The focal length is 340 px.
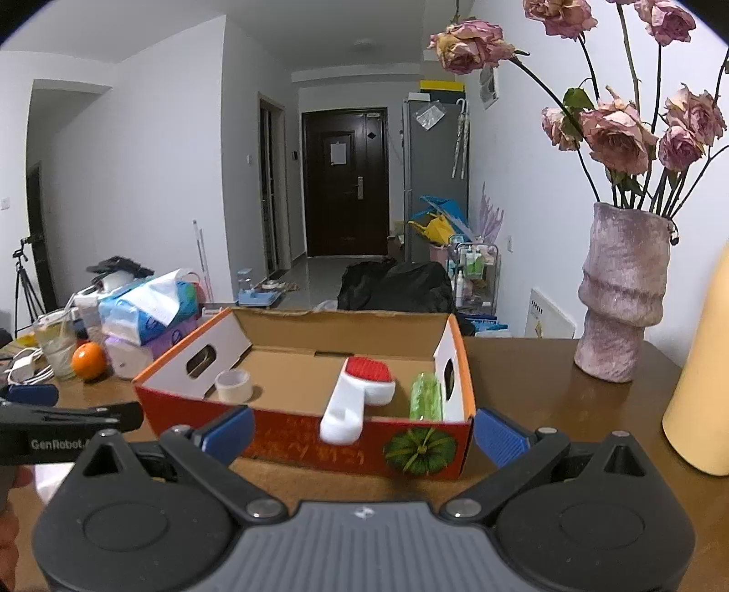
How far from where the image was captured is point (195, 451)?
7.3cm

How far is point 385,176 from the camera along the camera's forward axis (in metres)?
4.305

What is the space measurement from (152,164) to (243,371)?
2.937 metres

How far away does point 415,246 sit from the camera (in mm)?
2916

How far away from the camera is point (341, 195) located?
14.641 feet

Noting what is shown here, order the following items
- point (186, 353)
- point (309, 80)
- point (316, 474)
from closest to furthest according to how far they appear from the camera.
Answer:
point (316, 474), point (186, 353), point (309, 80)

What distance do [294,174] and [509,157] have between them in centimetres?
327.7

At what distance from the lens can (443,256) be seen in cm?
246.8

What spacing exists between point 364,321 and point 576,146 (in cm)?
40.1

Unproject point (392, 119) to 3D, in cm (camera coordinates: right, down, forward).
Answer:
(35.6, -282.0, 394.7)

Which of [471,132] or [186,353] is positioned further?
[471,132]

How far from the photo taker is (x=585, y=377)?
414mm

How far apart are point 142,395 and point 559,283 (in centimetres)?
125.5

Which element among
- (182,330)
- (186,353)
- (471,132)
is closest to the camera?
(186,353)

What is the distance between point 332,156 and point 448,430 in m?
4.723

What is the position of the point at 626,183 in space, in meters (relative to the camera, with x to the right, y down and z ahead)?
(0.307, -0.171, 0.284)

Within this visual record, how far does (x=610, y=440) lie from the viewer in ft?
0.237

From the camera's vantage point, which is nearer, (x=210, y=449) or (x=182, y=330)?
(x=210, y=449)

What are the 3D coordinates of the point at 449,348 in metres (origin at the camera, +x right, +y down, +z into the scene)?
(0.100, 0.023, 0.402)

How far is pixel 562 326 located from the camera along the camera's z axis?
1049mm

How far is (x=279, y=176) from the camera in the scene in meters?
3.693

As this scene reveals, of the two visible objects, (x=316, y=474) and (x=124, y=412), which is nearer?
(x=124, y=412)

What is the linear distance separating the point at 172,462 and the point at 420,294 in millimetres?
1451
